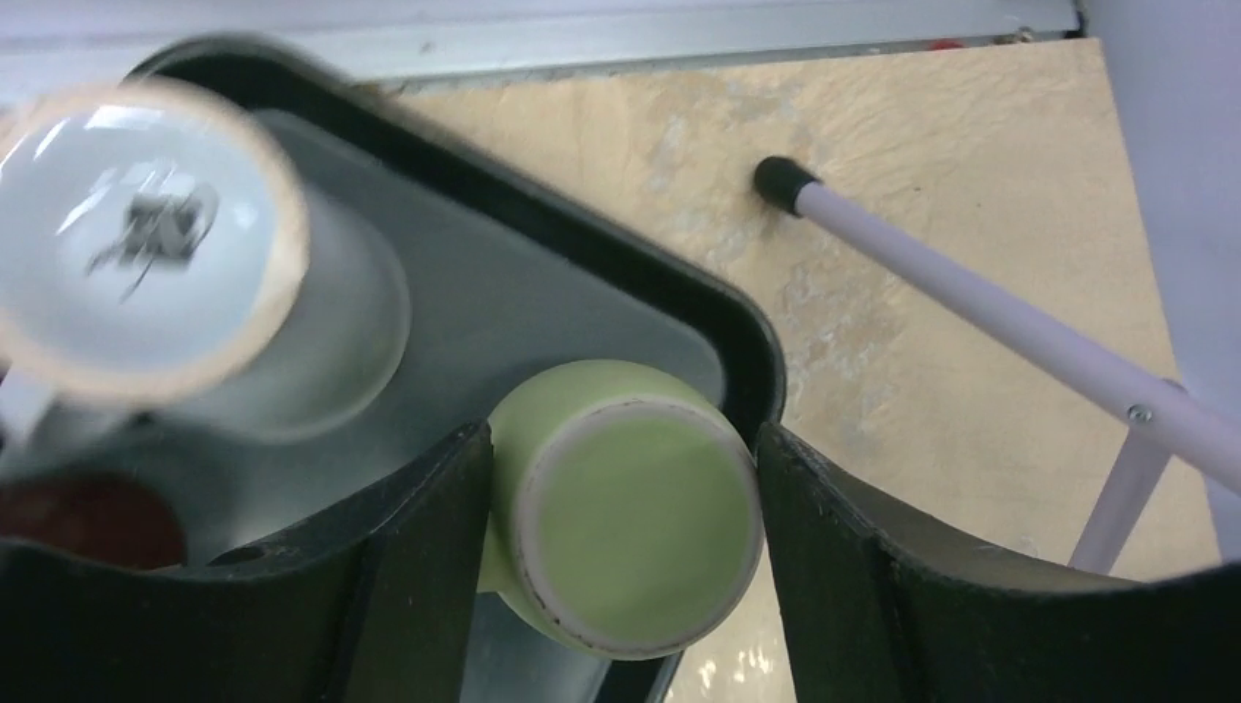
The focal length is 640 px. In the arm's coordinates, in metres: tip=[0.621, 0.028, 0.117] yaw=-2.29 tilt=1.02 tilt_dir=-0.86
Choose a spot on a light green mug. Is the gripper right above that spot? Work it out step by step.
Light green mug: pixel (630, 513)
Spot straight below the gripper: (624, 472)
Offset right in the image: about -0.003 m
Offset up in the image: about -0.008 m
Image right, in the arm's axes = (cos(yaw), sin(yaw)) = (cos(-2.29), sin(-2.29)) = (-0.659, -0.752)
Image up, in the arm's axes = (-sin(yaw), cos(yaw)) = (0.752, -0.659)
Move = offset right * image right + offset up * image up = -0.003 * (-0.659, -0.752) + (-0.008) * (0.752, -0.659) = (-0.004, 0.008) m
New position = tip + move = (0.621, 0.028) + (-0.004, 0.008) = (0.617, 0.036) m
Distance to move = sqrt((-0.004)^2 + 0.008^2) = 0.009 m
Lined up (within 0.02 m)? 0.009 < 0.02, so yes
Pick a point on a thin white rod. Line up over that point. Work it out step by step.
Thin white rod: pixel (995, 315)
Spot straight below the gripper: (624, 472)
Offset right in the image: about 0.110 m
Offset up in the image: about 0.044 m
Image right, in the arm's axes = (cos(yaw), sin(yaw)) = (cos(-2.29), sin(-2.29)) = (-0.659, -0.752)
Image up, in the arm's axes = (-sin(yaw), cos(yaw)) = (0.752, -0.659)
Move = offset right * image right + offset up * image up = 0.110 * (-0.659, -0.752) + 0.044 * (0.752, -0.659) = (-0.039, -0.112) m
New position = tip + move = (0.621, 0.028) + (-0.039, -0.112) = (0.582, -0.084) m
Distance to move = sqrt((-0.039)^2 + (-0.112)^2) = 0.119 m
Lined up already (within 0.02 m)? 0.119 >= 0.02, so no
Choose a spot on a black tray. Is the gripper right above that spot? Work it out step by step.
Black tray: pixel (586, 236)
Spot straight below the gripper: (624, 472)
Offset right in the image: about 0.001 m
Offset up in the image: about 0.084 m
Image right, in the arm's axes = (cos(yaw), sin(yaw)) = (cos(-2.29), sin(-2.29)) = (-0.659, -0.752)
Image up, in the arm's axes = (-sin(yaw), cos(yaw)) = (0.752, -0.659)
Move = offset right * image right + offset up * image up = 0.001 * (-0.659, -0.752) + 0.084 * (0.752, -0.659) = (0.063, -0.056) m
New position = tip + move = (0.621, 0.028) + (0.063, -0.056) = (0.684, -0.028) m
Distance to move = sqrt(0.063^2 + (-0.056)^2) = 0.084 m
Lined up (within 0.02 m)? 0.084 >= 0.02, so no
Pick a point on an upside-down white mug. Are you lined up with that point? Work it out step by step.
Upside-down white mug: pixel (147, 236)
Spot straight below the gripper: (624, 472)
Offset right in the image: about -0.104 m
Offset up in the image: about 0.049 m
Image right, in the arm's axes = (cos(yaw), sin(yaw)) = (cos(-2.29), sin(-2.29)) = (-0.659, -0.752)
Image up, in the arm's axes = (-sin(yaw), cos(yaw)) = (0.752, -0.659)
Move = offset right * image right + offset up * image up = -0.104 * (-0.659, -0.752) + 0.049 * (0.752, -0.659) = (0.105, 0.046) m
New position = tip + move = (0.621, 0.028) + (0.105, 0.046) = (0.726, 0.074) m
Distance to move = sqrt(0.105^2 + 0.046^2) = 0.115 m
Lined up (within 0.02 m)? 0.115 >= 0.02, so no
